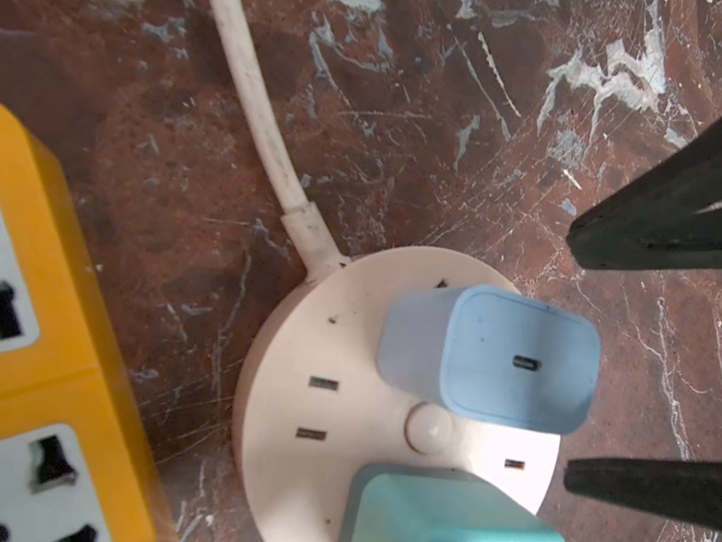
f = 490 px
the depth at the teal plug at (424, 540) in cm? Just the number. 9.0
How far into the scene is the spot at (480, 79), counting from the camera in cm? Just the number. 18.6
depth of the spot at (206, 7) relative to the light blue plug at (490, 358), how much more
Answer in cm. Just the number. 6.1
